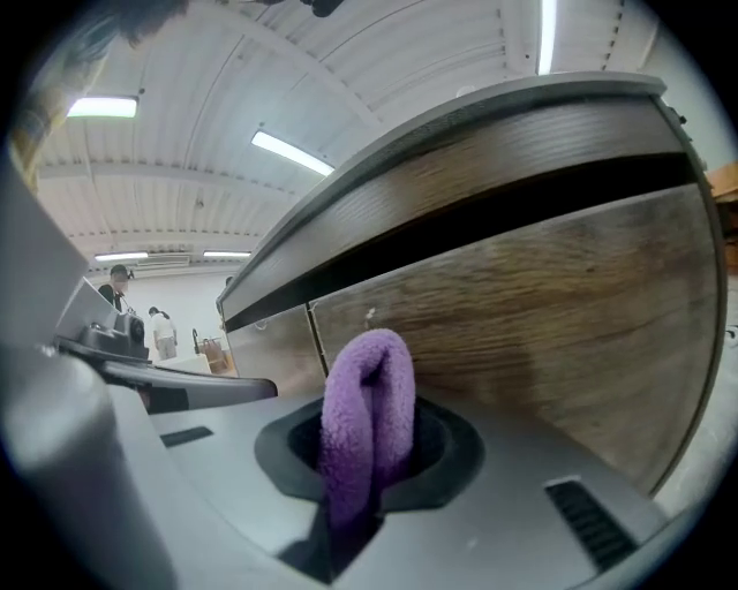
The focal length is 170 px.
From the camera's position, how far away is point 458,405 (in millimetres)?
100

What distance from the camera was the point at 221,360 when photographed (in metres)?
2.89

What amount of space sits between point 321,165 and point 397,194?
2541 millimetres

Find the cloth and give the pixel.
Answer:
(369, 398)

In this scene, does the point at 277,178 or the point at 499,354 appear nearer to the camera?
the point at 499,354

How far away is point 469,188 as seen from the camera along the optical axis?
3.13 inches

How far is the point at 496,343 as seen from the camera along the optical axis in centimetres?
8.5

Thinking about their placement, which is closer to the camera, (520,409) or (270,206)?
(520,409)

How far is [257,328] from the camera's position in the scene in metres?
0.24

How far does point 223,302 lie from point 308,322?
343 millimetres

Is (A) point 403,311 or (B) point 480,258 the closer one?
(B) point 480,258

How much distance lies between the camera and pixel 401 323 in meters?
0.12

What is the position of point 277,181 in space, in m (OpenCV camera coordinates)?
(-1.527, -1.846, 2.284)

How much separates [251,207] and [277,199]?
648 mm

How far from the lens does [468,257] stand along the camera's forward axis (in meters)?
0.09

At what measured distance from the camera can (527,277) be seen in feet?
0.24

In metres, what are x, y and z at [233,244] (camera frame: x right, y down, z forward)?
(-3.164, -1.180, 3.256)

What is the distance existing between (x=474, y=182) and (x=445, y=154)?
2.6cm
